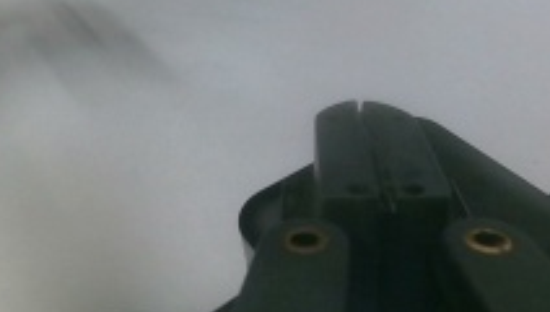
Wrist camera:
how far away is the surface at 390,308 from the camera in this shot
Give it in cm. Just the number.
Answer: 8.2
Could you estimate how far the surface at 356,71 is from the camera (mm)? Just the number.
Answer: 266
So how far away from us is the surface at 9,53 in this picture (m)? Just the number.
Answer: 0.320
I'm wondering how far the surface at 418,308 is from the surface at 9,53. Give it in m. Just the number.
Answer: 0.303
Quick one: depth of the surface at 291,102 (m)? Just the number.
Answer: 0.254
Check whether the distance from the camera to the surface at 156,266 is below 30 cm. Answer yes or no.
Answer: Yes
